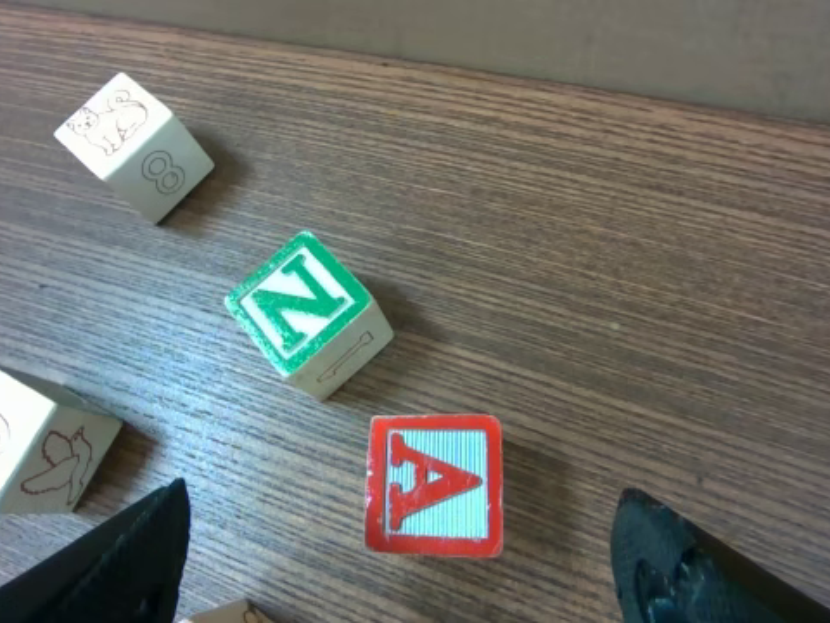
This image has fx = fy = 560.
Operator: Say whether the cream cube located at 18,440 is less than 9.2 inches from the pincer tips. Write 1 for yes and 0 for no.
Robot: 1
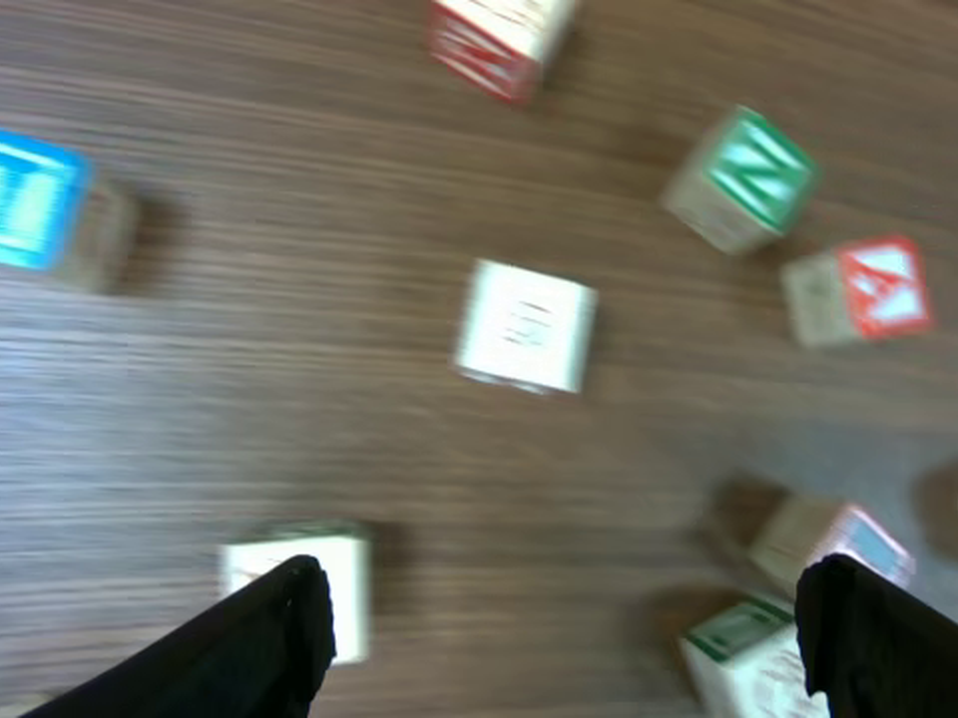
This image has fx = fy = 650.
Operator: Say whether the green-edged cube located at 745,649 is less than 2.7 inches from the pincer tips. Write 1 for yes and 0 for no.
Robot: 0
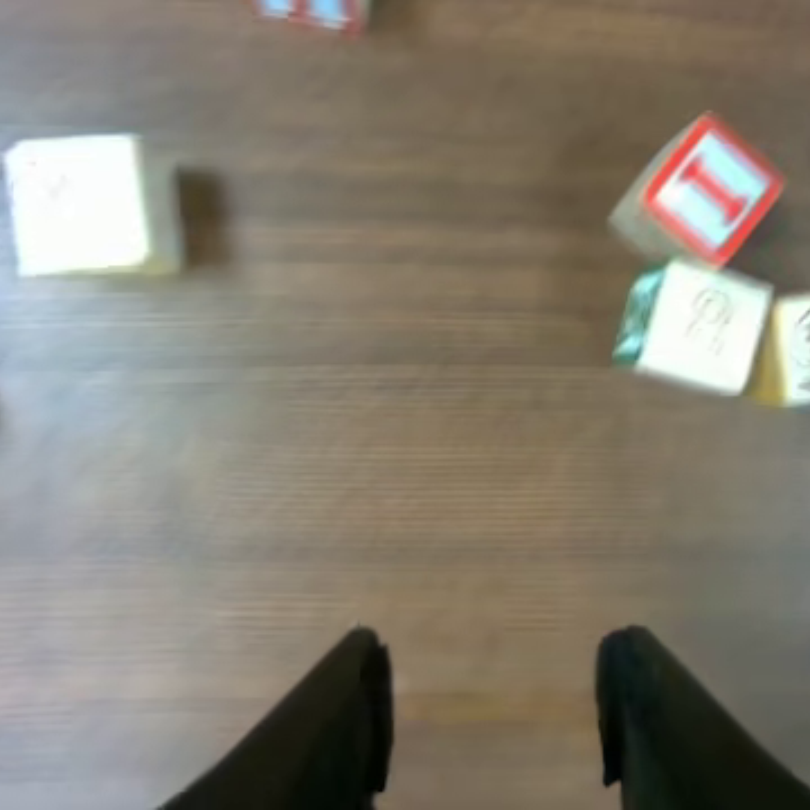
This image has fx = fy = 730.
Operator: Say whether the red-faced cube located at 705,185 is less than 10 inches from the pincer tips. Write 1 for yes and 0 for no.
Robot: 1
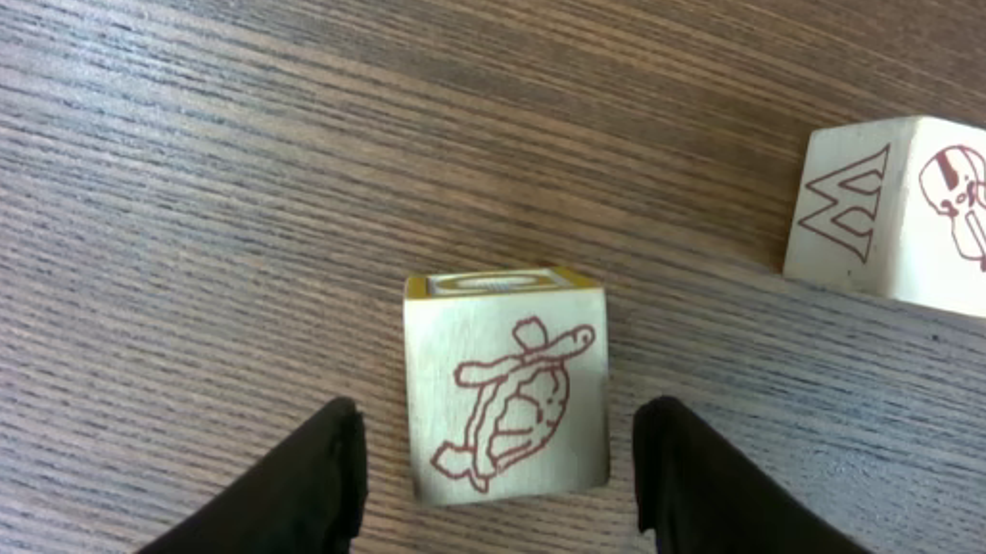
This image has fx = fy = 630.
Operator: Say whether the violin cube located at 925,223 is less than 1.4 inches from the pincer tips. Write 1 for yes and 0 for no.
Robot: 0
